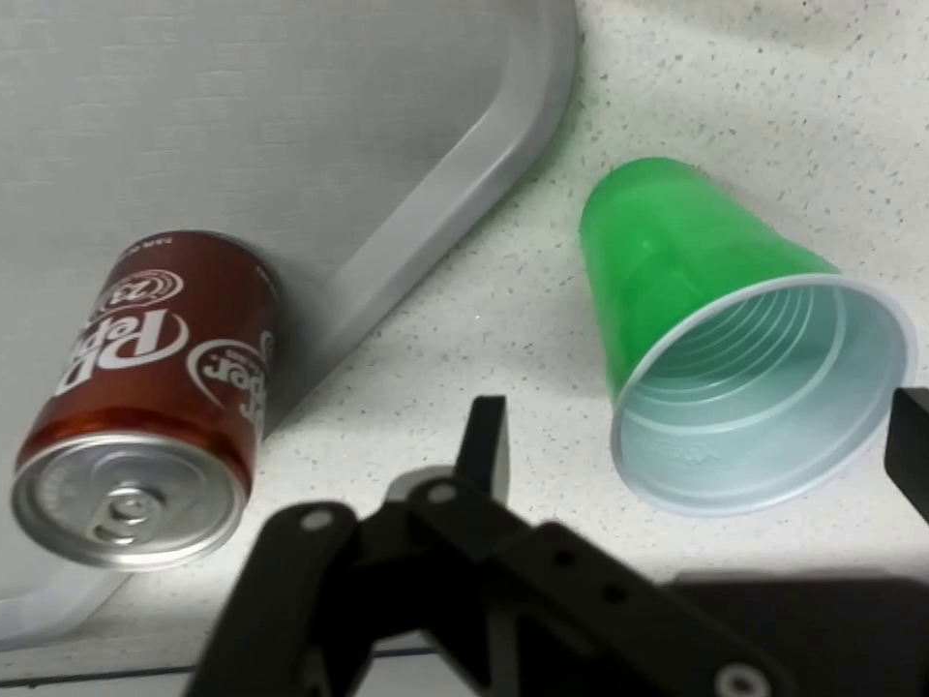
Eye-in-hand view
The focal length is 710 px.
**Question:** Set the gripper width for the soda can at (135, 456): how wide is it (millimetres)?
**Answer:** To fit around the soda can at (135, 456), the fingers should spread 57 mm.

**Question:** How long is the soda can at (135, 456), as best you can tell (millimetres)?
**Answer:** The span of the soda can at (135, 456) along its longest direction is 114 mm.

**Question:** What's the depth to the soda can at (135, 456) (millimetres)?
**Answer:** From the lens, the soda can at (135, 456) is about 179 mm away.

